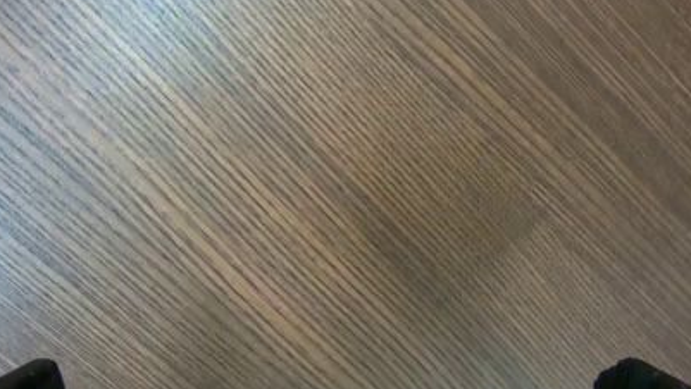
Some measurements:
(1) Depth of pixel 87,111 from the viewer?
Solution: Depth: 7 in.
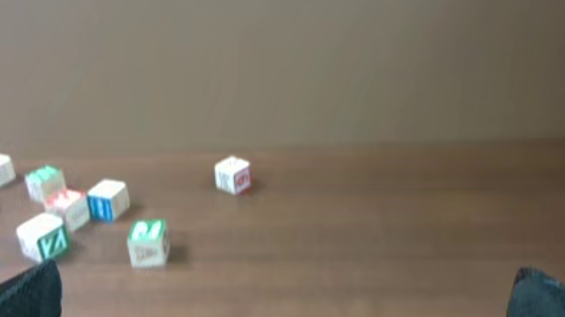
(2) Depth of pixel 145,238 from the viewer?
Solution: Depth: 16 in.
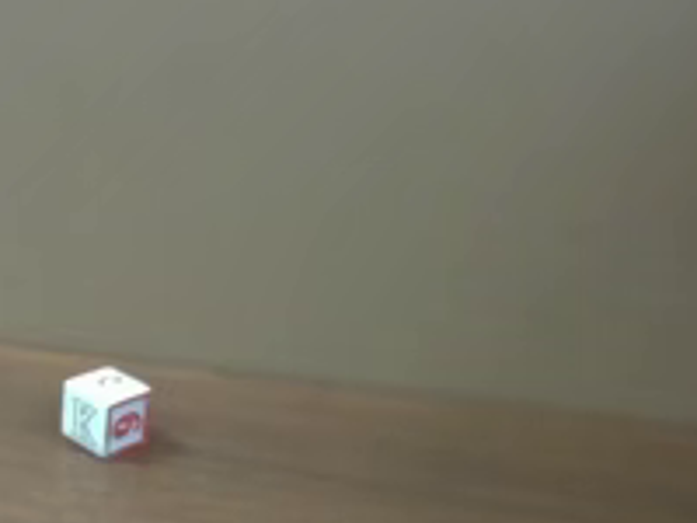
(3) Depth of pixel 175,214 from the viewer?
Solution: Depth: 24 in.
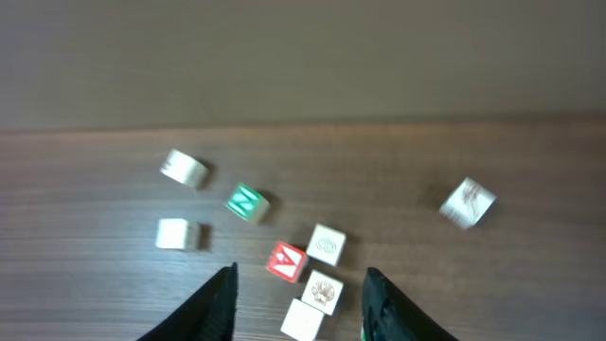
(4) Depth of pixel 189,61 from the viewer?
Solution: Depth: 11 in.
